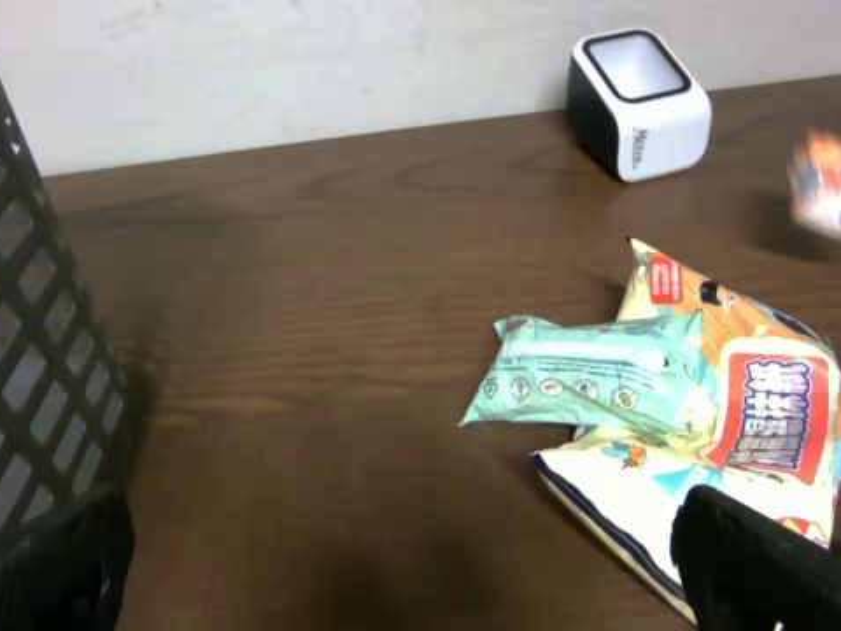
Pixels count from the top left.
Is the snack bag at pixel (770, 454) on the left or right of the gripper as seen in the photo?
Relative to the gripper, the snack bag at pixel (770, 454) is on the right.
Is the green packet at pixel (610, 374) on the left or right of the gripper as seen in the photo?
Relative to the gripper, the green packet at pixel (610, 374) is on the right.
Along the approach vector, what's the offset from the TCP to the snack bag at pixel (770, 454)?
Looking down the gripper's axis, the fingertips are behind the snack bag at pixel (770, 454) by 13.1 centimetres.
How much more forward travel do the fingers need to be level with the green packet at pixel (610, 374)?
Along where the gripper points, the separation between its tips and the green packet at pixel (610, 374) is 17.1 centimetres.
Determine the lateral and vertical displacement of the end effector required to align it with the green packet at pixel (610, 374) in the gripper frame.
The alignment correction needed for the green packet at pixel (610, 374) in the gripper's frame is 10.6 centimetres right and 7.8 centimetres down.
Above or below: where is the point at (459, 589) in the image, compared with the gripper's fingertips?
In the image, the point at (459, 589) is below the gripper's fingertips.
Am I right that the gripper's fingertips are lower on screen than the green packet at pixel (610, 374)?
Yes.
